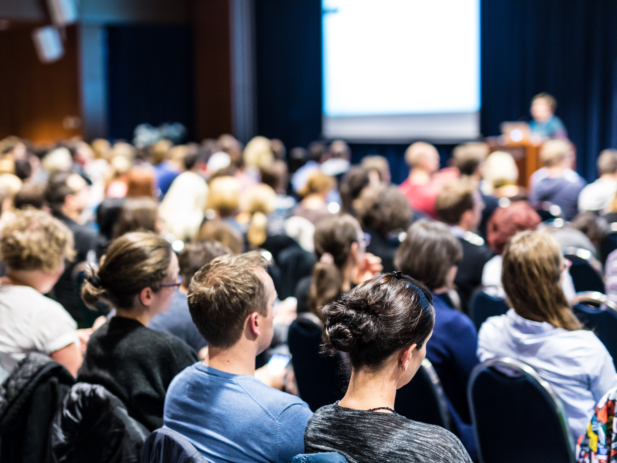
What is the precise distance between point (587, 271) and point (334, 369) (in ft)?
6.32

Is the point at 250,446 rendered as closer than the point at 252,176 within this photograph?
Yes

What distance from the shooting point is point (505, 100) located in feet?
33.9

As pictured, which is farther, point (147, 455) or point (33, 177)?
point (33, 177)

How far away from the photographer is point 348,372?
1687mm

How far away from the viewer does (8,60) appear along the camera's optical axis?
17333 mm

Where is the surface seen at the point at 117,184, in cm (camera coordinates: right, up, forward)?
(-177, 43, 646)

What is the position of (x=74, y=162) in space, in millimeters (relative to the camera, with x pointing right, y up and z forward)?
(-3127, 927, 9352)

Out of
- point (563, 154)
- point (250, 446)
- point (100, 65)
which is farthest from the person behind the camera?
point (100, 65)

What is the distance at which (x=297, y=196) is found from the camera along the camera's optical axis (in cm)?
821

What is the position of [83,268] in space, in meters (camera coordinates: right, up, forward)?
(-1.12, -0.18, 3.47)

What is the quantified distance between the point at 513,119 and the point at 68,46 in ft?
30.4

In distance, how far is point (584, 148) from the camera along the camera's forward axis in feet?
31.4

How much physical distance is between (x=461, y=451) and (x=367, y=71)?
1083 centimetres

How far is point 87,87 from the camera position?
14007mm

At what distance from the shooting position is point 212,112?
1460 centimetres

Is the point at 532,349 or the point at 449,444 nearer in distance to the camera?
the point at 449,444

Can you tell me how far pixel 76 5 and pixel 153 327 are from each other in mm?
12153

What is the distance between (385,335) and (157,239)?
1155 millimetres

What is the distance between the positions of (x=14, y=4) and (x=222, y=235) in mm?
11036

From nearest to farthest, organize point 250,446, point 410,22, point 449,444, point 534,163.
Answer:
point 449,444 < point 250,446 < point 534,163 < point 410,22

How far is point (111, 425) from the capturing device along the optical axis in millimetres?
1971

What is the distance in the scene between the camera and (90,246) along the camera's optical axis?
4.44 m
